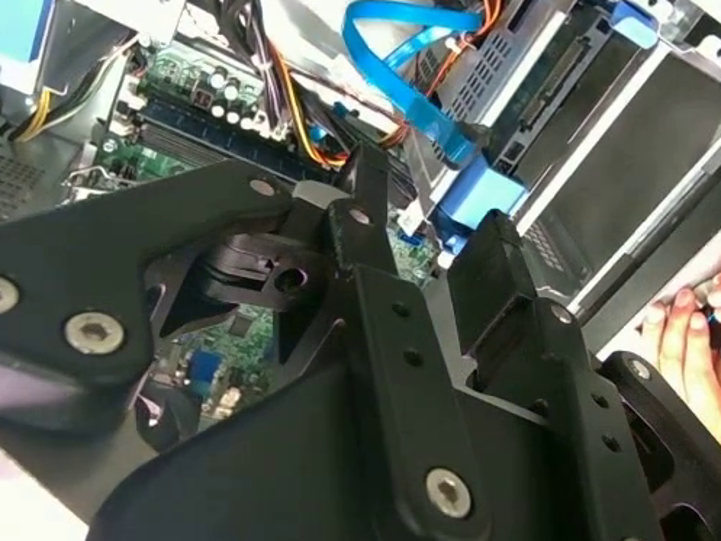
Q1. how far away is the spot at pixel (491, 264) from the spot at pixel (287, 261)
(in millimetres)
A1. 55 millimetres

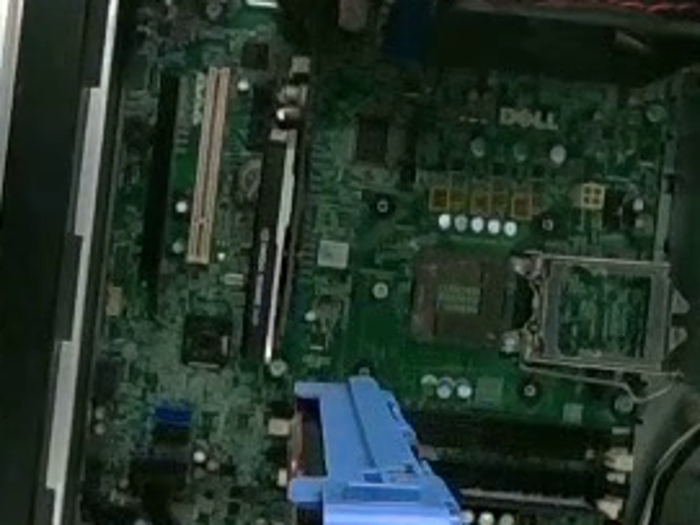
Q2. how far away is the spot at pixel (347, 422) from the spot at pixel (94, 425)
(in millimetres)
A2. 256 millimetres

